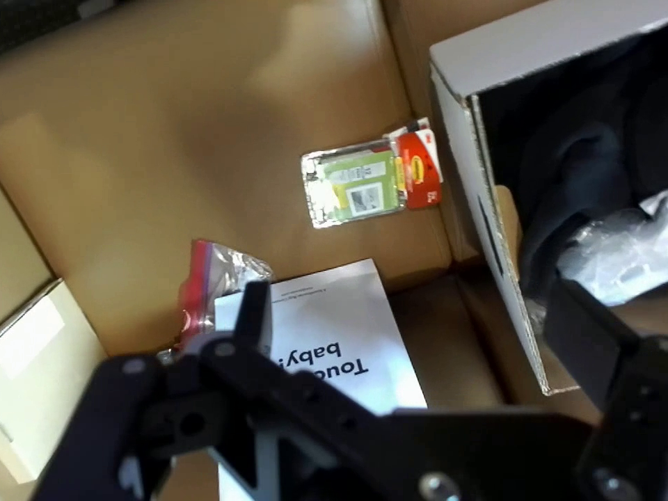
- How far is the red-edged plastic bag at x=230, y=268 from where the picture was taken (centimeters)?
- I'd say 70.4 centimeters.
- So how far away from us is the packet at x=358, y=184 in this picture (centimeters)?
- Roughly 65.5 centimeters from the viewpoint.
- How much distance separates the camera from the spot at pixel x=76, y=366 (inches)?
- Depth: 28.8 inches.
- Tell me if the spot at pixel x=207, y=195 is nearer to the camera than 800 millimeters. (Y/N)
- Y.
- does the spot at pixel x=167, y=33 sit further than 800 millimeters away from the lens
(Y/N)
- N.
